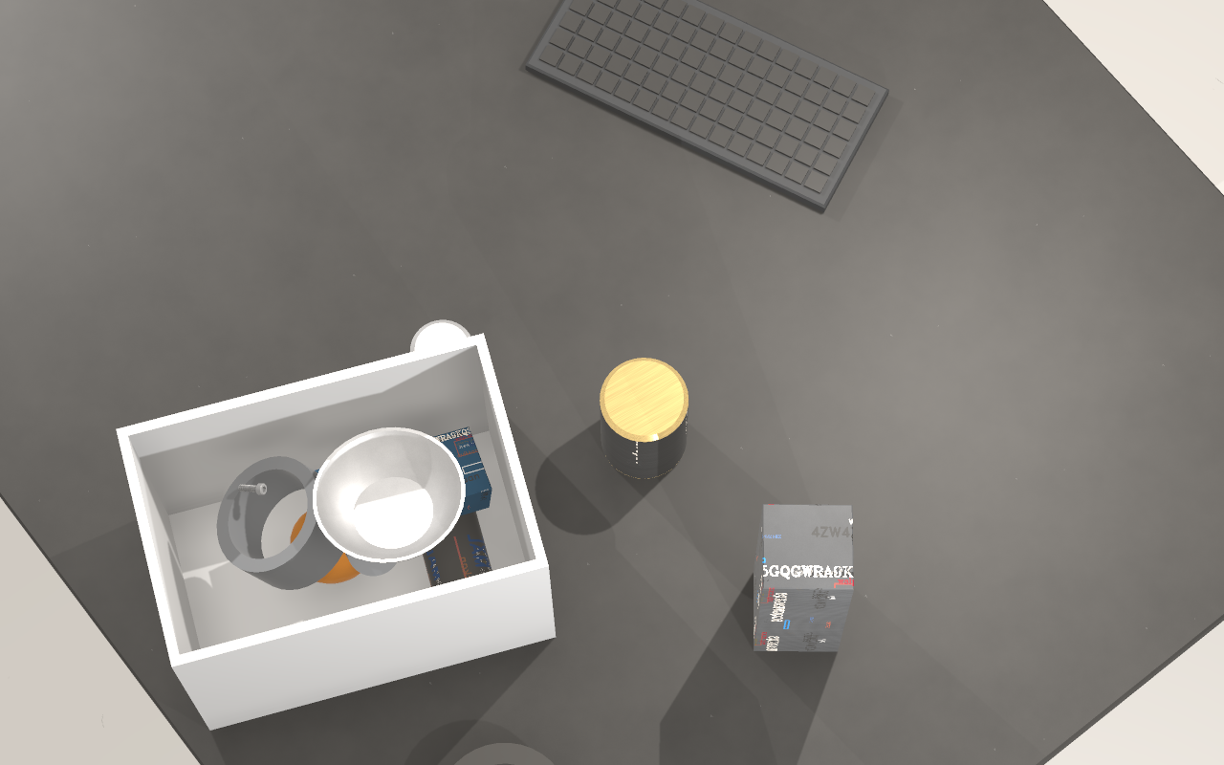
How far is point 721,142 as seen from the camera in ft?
8.711

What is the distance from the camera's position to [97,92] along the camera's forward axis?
269.4 cm

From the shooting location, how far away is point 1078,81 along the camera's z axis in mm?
2691

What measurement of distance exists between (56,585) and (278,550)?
725 millimetres

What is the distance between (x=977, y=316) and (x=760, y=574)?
1.234ft

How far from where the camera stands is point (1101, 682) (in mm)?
2507

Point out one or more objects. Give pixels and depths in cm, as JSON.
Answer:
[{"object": "bowl", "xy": [388, 494], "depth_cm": 240.2}]

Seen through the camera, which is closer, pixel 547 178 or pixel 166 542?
pixel 166 542

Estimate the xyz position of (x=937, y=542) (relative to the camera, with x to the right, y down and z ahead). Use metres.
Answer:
(0.278, 0.137, 2.548)

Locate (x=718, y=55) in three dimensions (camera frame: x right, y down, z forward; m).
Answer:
(0.096, -0.294, 2.683)

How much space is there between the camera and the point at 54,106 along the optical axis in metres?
2.690

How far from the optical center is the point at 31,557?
320.8 centimetres

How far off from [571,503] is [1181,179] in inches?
24.41

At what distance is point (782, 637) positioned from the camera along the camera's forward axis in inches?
97.36

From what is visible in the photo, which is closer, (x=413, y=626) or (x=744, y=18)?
(x=413, y=626)

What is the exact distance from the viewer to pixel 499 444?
2.436 metres

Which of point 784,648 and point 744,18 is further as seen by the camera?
point 744,18

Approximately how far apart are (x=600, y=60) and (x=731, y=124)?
13.3cm
